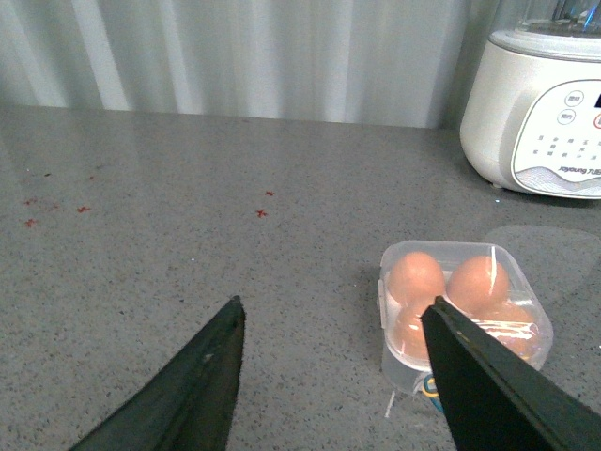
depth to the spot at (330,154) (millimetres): 585
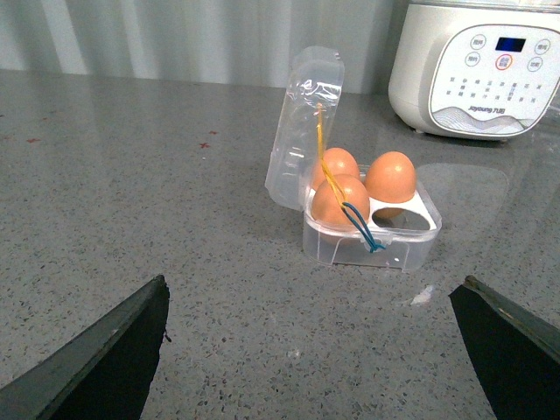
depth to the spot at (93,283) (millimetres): 230
